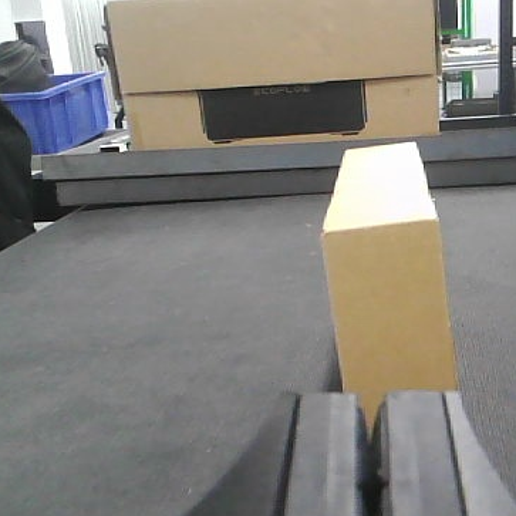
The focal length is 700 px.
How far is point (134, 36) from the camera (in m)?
1.021
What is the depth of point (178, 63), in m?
1.030
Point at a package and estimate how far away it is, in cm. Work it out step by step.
Location: (388, 272)
Edge pixels: (328, 291), (446, 277)
Size in the image = sqrt((446 - 328)^2 + (291 - 277)^2) = 119 px
True size ≈ 5.2 cm
Depth = focal length * true size / size in the image = 700 * 5.2 / 119 = 30.6 cm
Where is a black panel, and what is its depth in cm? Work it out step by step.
Location: (283, 110)
Edge pixels: (202, 116), (364, 105)
Size in the image = sqrt((364 - 202)^2 + (116 - 105)^2) = 162 px
True size ≈ 24.2 cm
Depth = focal length * true size / size in the image = 700 * 24.2 / 162 = 104.6 cm
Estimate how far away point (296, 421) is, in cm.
10.4
